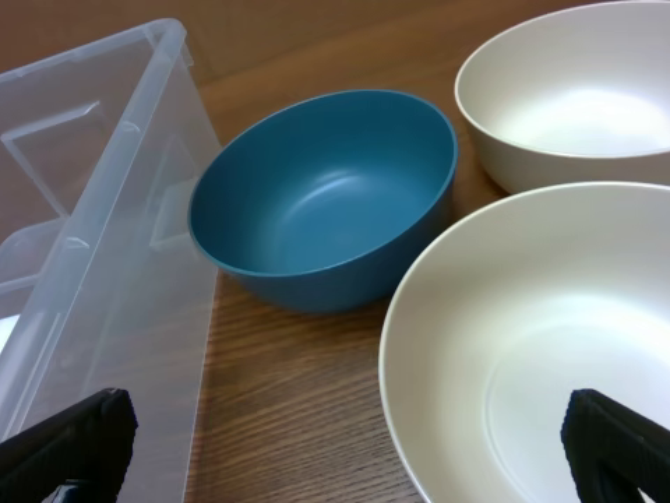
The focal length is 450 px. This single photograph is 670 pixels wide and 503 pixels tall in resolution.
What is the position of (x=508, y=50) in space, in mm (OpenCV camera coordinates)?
(124, -142, 317)

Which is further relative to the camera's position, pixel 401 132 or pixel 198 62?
pixel 198 62

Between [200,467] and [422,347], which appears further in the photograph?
[200,467]

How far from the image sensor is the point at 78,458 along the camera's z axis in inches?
3.10

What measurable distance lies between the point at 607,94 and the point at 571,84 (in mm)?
26

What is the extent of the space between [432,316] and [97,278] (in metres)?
0.143

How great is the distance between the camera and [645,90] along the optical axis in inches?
12.31

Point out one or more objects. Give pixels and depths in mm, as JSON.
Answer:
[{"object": "cream bowl", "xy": [598, 365], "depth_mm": 210}, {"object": "blue bowl", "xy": [325, 197], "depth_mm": 344}]

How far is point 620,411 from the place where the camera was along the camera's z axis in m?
0.079

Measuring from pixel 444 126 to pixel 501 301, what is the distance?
0.109 m

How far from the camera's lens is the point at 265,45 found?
562 millimetres

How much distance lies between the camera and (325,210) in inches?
13.27

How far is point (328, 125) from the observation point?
33.5 cm

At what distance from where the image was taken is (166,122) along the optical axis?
0.882 ft

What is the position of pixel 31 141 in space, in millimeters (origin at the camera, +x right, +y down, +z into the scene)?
(-251, -91, 375)

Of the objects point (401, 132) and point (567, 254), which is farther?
point (401, 132)

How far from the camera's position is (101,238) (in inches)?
6.90

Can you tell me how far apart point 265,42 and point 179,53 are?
0.296 m
